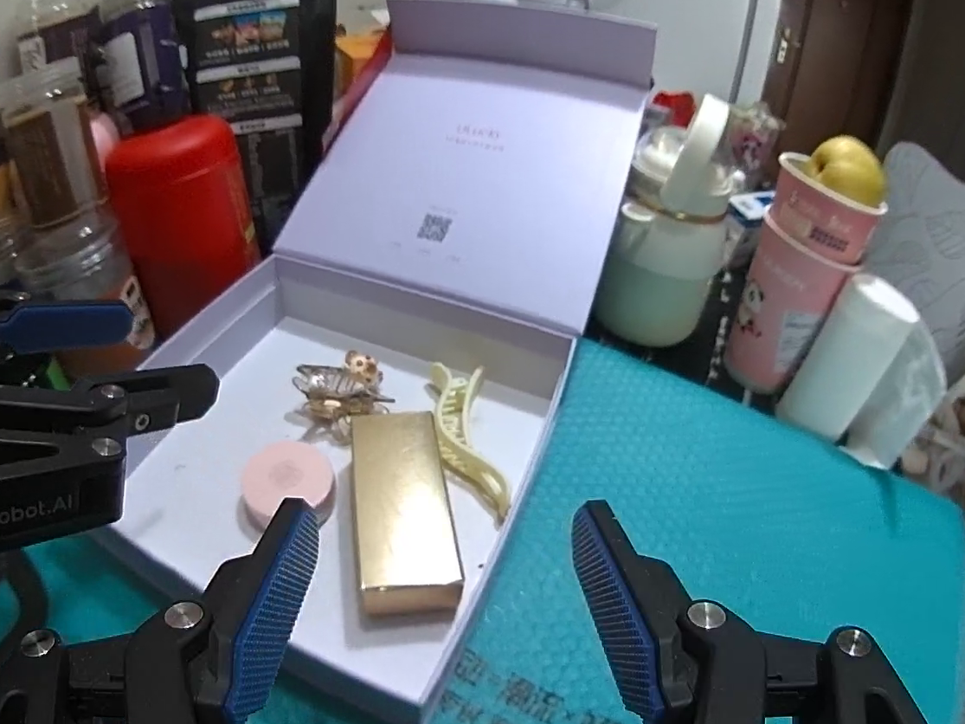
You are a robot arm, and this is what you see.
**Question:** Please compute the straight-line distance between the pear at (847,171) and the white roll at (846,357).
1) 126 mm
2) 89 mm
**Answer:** 1

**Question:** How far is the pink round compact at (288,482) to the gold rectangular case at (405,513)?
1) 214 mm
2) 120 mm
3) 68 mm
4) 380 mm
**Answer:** 3

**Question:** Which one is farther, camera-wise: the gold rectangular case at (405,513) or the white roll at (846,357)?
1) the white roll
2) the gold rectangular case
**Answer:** 1

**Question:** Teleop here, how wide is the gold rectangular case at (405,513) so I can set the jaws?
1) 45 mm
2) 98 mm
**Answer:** 1

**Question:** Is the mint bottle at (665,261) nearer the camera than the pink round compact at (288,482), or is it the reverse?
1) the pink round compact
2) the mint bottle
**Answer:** 1

